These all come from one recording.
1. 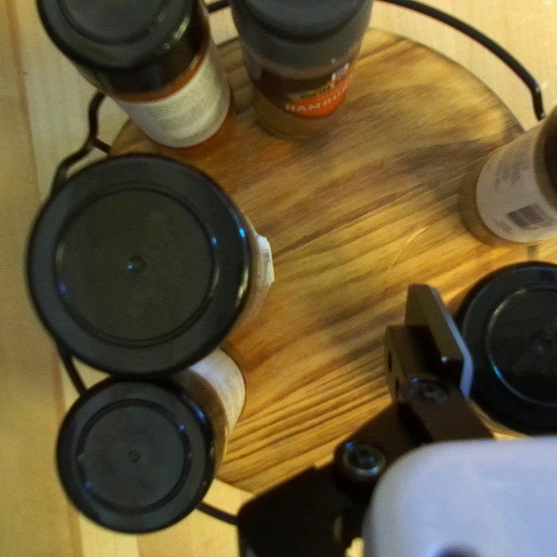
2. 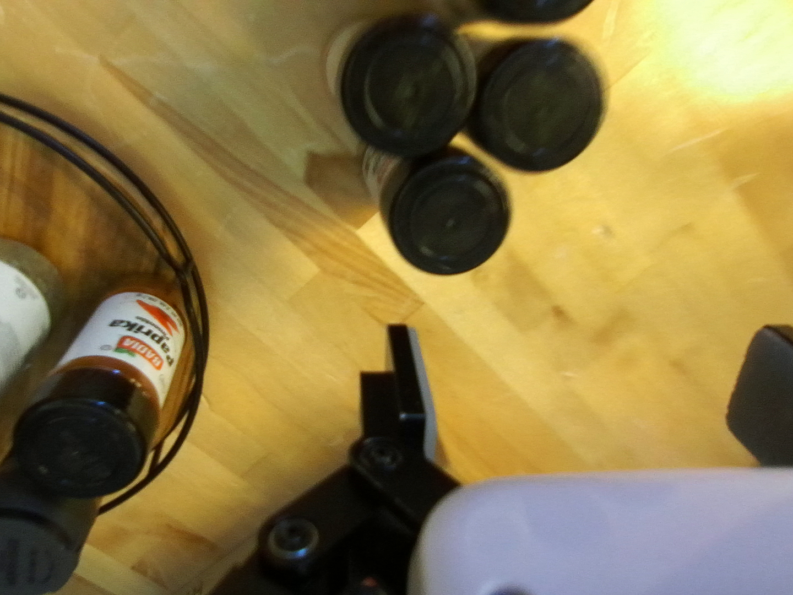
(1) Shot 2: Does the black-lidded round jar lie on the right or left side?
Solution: right
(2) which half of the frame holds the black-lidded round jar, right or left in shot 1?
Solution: left
